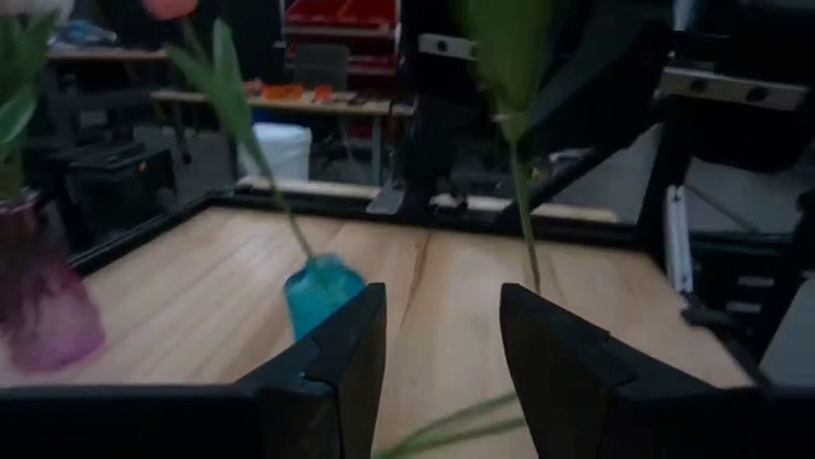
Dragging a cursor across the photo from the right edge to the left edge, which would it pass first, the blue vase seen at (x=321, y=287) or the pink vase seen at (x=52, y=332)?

The blue vase.

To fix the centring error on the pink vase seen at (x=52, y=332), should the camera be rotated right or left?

Left.

